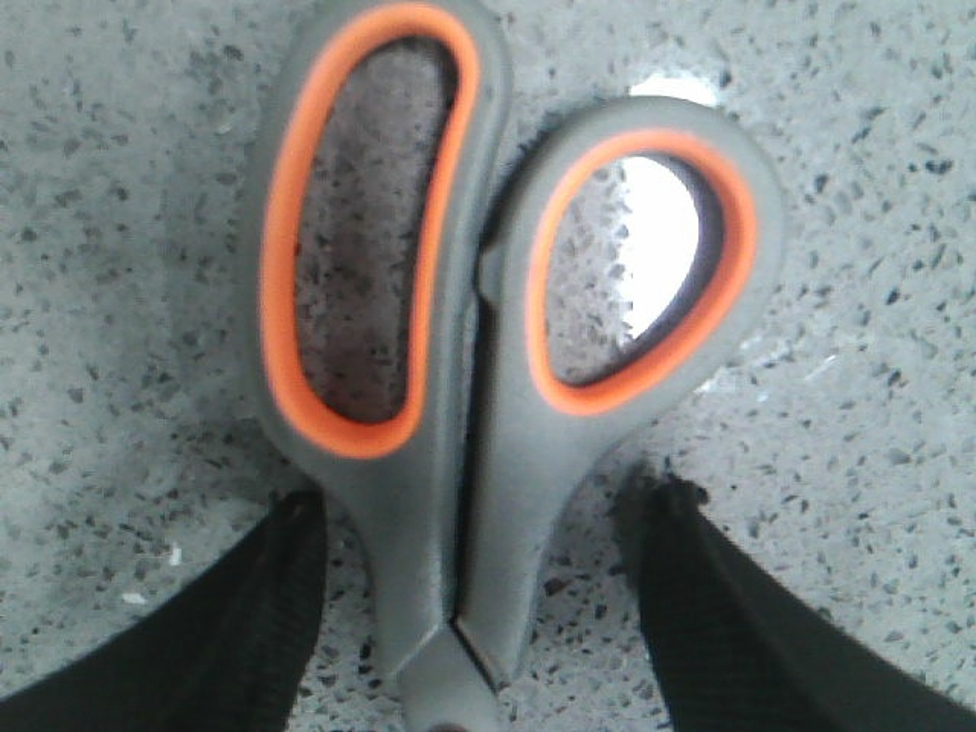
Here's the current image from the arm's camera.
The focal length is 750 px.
Distance, please: fingertips to the scissors @ x=455, y=514. Give it in cm. Reply in plain English. -> approx 0.7 centimetres
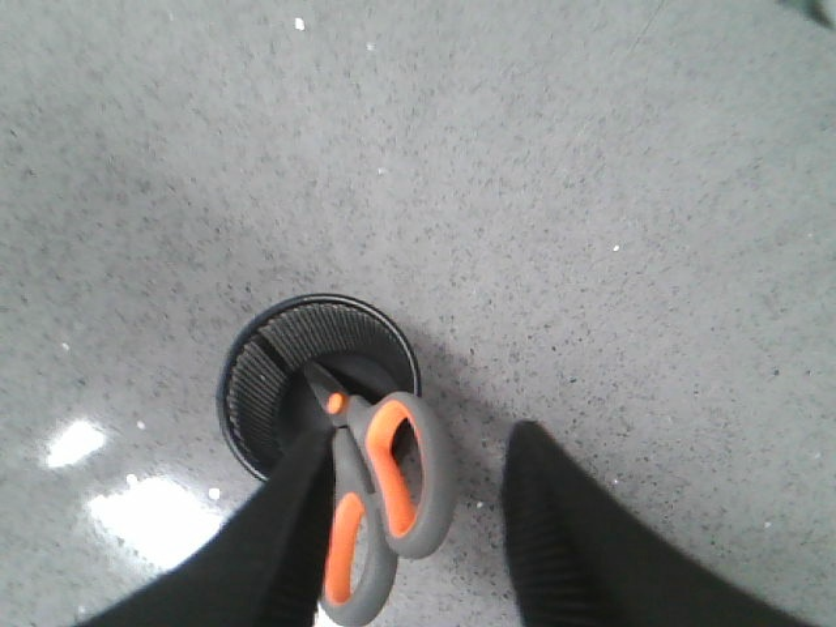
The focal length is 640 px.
Distance, please: fingertips to the scissors @ x=382, y=497. Give it in cm. Reply in plain English. -> approx 10.1 centimetres
